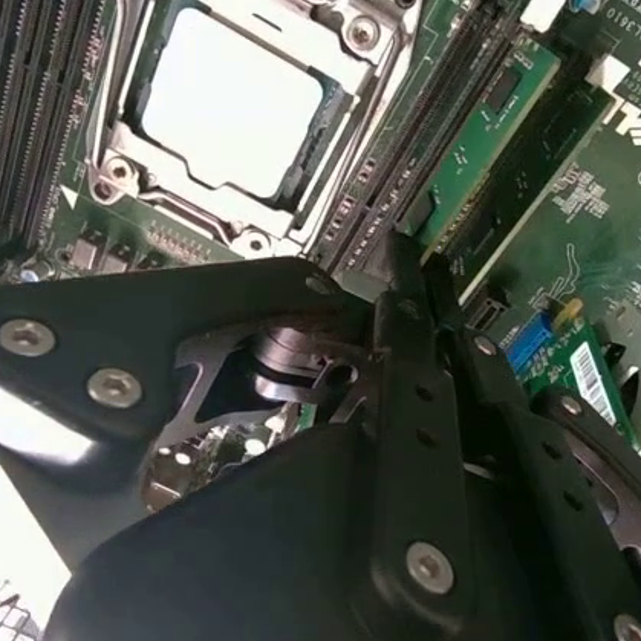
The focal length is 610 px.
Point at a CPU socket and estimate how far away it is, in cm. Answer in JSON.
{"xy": [253, 80], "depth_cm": 16.3}
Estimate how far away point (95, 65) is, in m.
0.173
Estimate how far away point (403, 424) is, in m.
0.086
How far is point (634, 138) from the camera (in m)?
0.165
